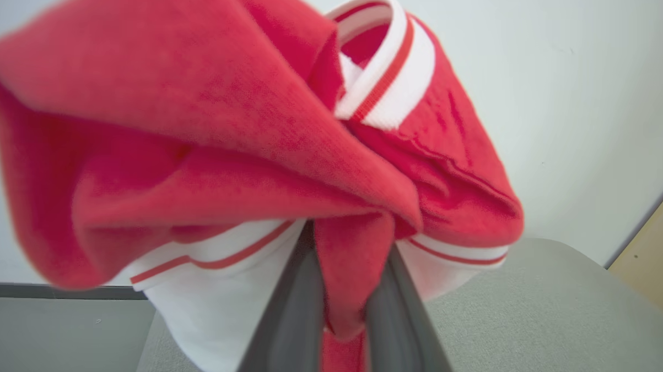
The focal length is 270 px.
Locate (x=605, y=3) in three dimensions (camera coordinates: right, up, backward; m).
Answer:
(0.454, 0.304, -0.437)

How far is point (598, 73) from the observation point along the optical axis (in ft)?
1.631

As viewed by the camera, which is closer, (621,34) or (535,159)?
(621,34)

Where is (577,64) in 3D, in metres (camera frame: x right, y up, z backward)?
(0.443, 0.220, -0.484)

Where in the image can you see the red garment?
[199,122]

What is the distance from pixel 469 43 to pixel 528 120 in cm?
21.4

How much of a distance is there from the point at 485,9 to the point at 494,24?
0.029 metres

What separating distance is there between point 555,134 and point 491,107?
7.16 inches

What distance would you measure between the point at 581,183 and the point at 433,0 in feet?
1.843

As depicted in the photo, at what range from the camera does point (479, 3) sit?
427 millimetres

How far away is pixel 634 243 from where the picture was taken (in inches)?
28.25

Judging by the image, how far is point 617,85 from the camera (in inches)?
20.18

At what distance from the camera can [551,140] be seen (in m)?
0.568

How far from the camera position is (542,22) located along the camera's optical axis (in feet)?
1.462

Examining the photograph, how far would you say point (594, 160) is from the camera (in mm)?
607

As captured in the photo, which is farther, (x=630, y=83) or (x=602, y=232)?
(x=602, y=232)

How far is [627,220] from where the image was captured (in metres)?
0.697

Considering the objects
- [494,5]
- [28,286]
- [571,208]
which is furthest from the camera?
[571,208]
